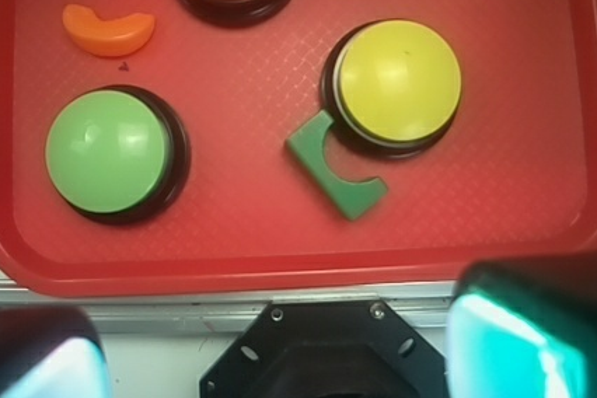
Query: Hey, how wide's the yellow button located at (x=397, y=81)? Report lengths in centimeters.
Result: 7.4 centimeters
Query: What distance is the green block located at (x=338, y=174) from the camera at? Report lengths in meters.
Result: 0.295 meters
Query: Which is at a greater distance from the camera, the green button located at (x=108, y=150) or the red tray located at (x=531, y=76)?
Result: the red tray
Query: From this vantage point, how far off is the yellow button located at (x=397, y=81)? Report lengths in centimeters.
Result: 26.7 centimeters
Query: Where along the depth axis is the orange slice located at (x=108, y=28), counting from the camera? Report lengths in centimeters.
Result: 29.1 centimeters
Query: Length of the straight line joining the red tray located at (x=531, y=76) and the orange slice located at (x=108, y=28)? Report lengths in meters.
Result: 0.281 meters
